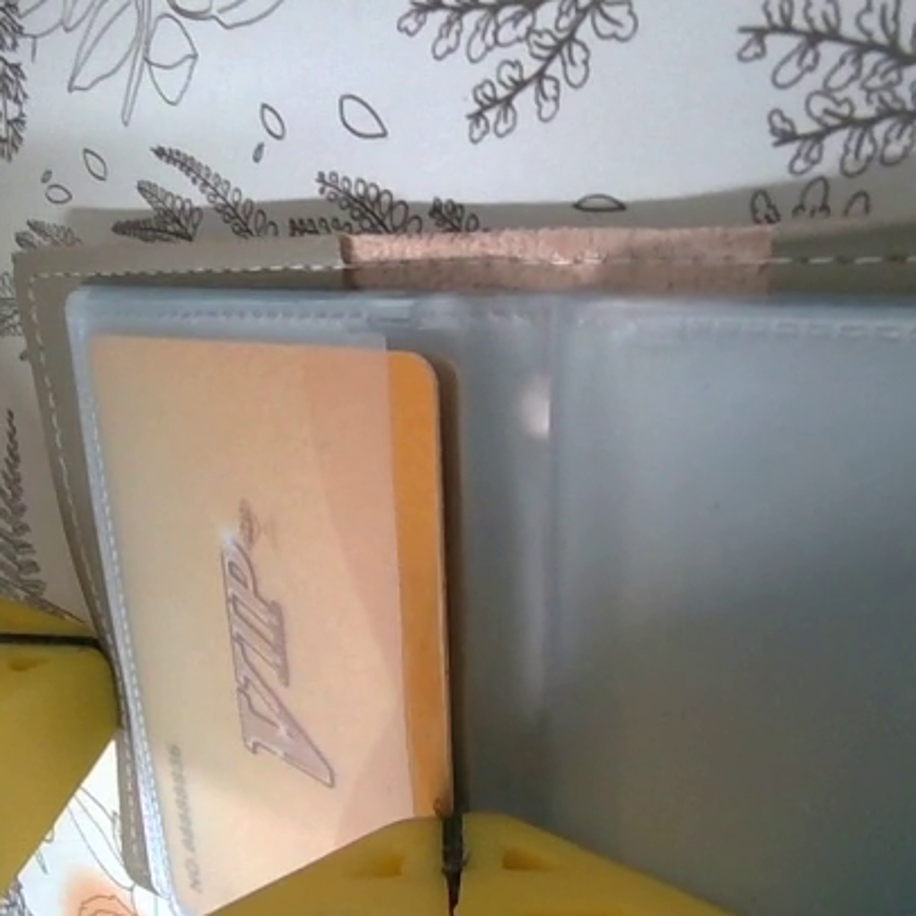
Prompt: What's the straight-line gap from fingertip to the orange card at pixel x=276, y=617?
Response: About 3.3cm from the orange card at pixel x=276, y=617.

